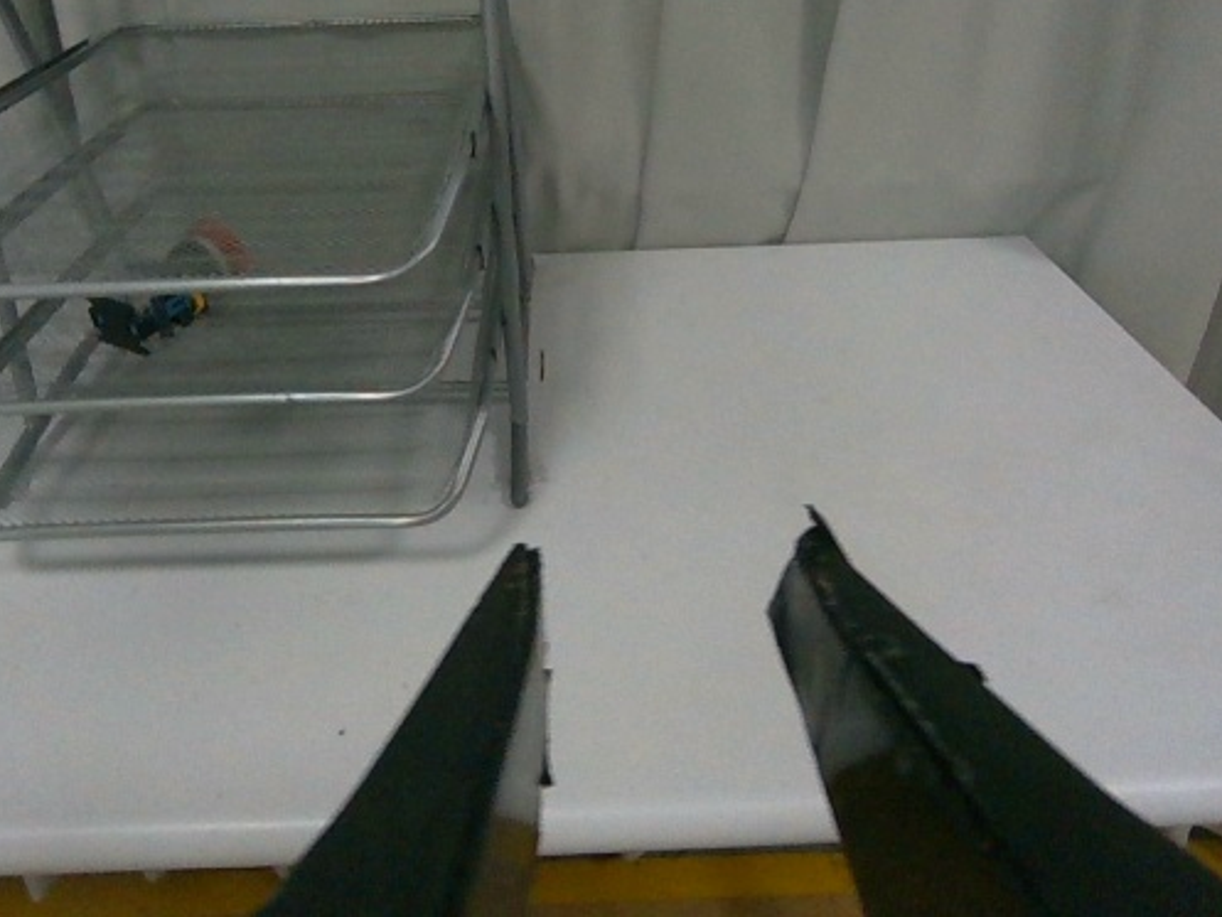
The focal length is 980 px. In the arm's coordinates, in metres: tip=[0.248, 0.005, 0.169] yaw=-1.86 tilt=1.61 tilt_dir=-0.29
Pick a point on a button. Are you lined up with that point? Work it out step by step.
Button: at (151, 320)
Where the gripper would land, going straight down: below the image
Error right in the image ≈ -0.202 m
Error up in the image ≈ 0.338 m
Image right, in the arm's axes = (cos(yaw), sin(yaw)) = (cos(-1.86), sin(-1.86)) = (-0.285, -0.958)
Image up, in the arm's axes = (-sin(yaw), cos(yaw)) = (0.958, -0.285)
Move = error right × image right + error up × image up = -0.202 × (-0.285, -0.958) + 0.338 × (0.958, -0.285) = (0.381, 0.097) m
Target = tip + move = (0.248, 0.005) + (0.381, 0.097) = (0.629, 0.102) m
Distance to move = √(0.381² + 0.097²) = 0.393 m
Lined up (within 0.02 m)? 0.393 ≥ 0.02, so no
